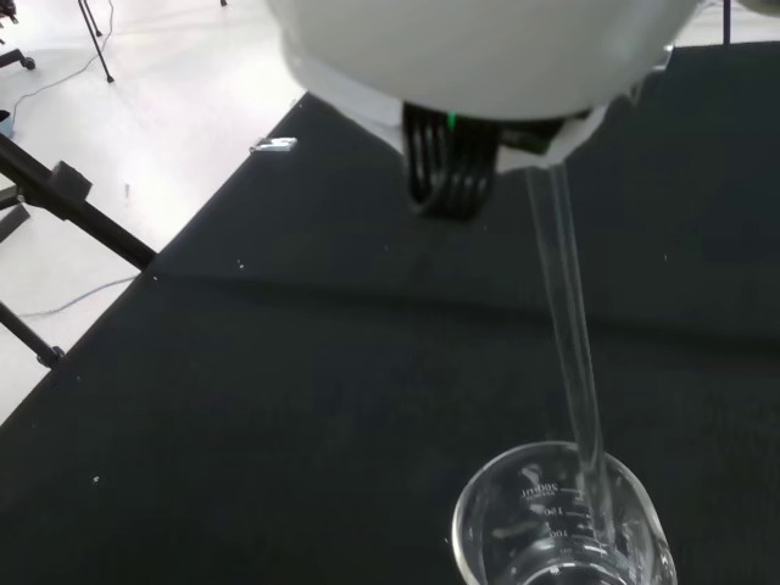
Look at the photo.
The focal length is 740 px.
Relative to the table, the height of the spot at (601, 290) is 0.0 cm.
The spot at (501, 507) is 7.6 cm above the table.
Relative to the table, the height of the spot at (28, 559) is 0.0 cm.
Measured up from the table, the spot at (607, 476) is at 9.0 cm.
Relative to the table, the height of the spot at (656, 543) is 9.9 cm.
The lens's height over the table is 32.9 cm.
